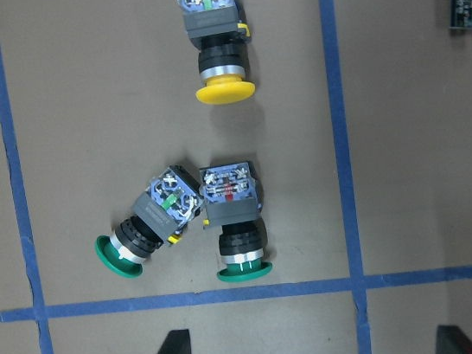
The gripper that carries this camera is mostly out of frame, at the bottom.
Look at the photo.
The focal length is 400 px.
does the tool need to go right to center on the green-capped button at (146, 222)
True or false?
False.
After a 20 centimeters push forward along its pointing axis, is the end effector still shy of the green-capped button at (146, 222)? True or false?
False.
